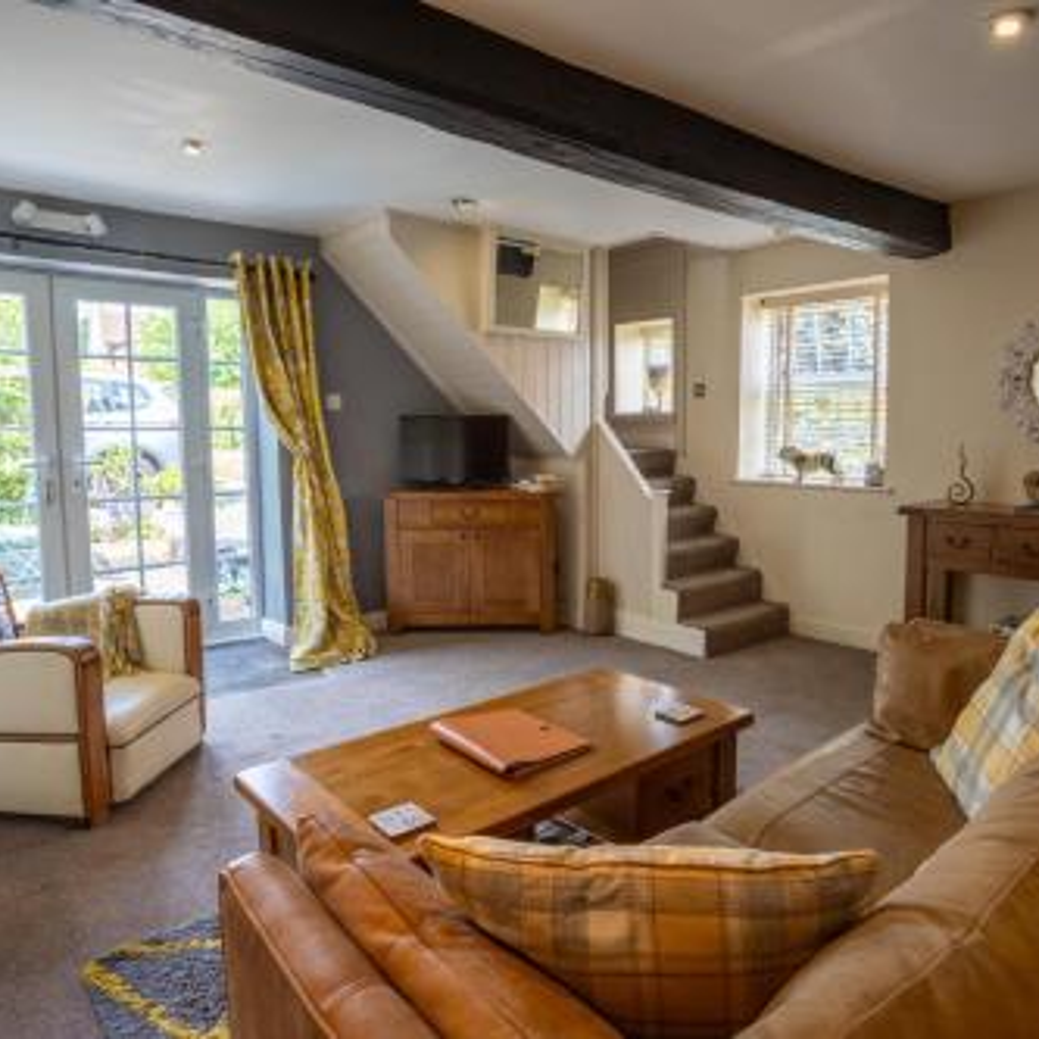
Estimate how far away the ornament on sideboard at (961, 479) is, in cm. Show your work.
Endpoints: (963, 444), (949, 502)
Actual span ≈ 29.8 cm
Span in pixels = sqrt((963 - 949)^2 + (502 - 444)^2) = 60 px
Focal length ≈ 820 px
Distance from the camera = focal length * actual span / span in pixels = 820 * 29.8 / 60 = 407.3 cm
